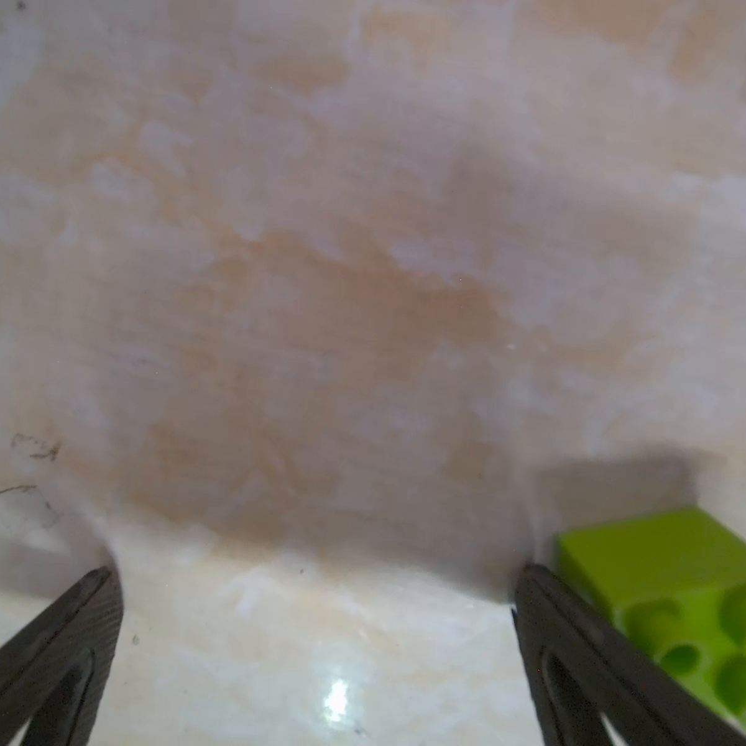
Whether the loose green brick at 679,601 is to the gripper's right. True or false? true
